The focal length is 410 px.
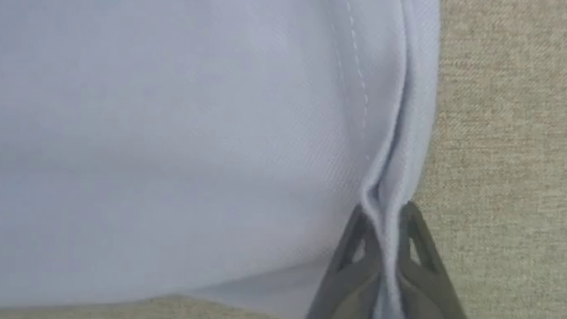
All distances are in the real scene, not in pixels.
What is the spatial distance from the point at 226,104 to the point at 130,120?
0.084ft

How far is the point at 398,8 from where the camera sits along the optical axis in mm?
95

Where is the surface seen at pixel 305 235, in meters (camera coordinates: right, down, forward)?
(0.006, 0.021, 0.111)

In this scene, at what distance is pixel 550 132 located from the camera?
9.7 cm

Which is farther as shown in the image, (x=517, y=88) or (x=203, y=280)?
(x=203, y=280)

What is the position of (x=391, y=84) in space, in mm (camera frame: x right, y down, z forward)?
(27, -18, 97)

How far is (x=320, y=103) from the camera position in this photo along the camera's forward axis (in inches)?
4.19

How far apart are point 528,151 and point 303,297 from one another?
0.07m

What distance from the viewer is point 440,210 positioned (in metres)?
0.10

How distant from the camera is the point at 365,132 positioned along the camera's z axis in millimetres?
103

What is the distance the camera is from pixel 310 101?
0.11m

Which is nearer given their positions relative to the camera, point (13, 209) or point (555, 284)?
point (555, 284)

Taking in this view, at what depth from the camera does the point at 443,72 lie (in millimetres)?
102

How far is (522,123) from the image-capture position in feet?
0.32

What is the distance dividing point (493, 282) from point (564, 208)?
0.03 m

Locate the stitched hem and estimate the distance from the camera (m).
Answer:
[411,43], 0.096 m

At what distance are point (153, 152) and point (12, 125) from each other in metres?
0.04
